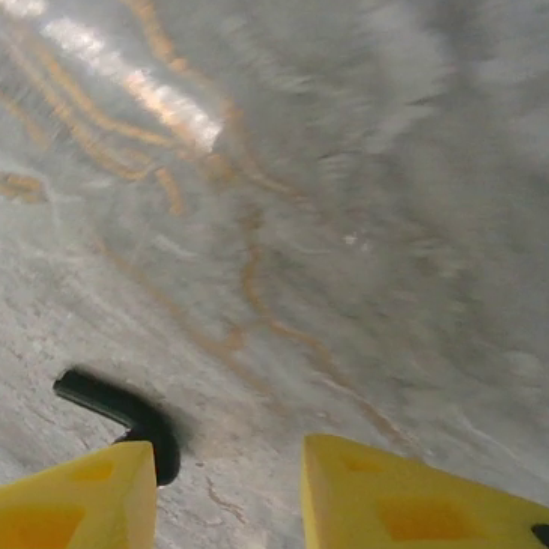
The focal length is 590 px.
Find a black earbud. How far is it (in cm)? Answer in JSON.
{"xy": [107, 402], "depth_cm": 12.7}
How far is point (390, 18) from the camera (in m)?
0.07
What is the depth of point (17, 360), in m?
0.14
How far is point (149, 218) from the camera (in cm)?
9.9
